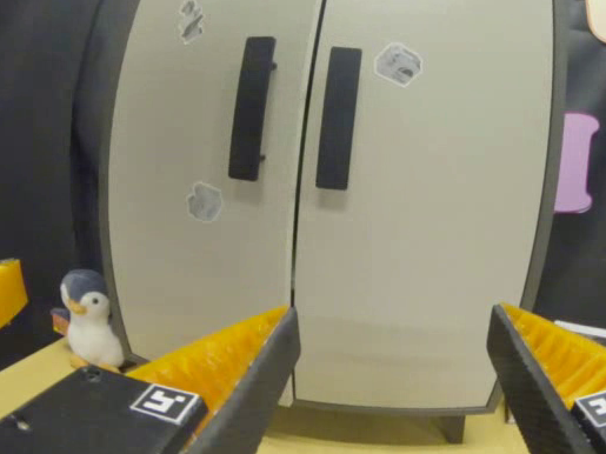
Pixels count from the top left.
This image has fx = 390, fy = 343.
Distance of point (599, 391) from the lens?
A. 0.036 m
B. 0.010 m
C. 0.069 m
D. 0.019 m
C. 0.069 m

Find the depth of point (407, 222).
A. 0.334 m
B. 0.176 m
A. 0.334 m

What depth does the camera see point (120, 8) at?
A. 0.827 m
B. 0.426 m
A. 0.827 m

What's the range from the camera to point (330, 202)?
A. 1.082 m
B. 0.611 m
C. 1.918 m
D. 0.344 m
D. 0.344 m

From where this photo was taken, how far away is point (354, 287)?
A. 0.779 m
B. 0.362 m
B. 0.362 m

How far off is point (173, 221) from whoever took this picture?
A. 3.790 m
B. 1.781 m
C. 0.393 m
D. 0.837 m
C. 0.393 m

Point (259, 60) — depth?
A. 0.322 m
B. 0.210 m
A. 0.322 m

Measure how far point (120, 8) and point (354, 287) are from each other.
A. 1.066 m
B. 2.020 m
A. 1.066 m

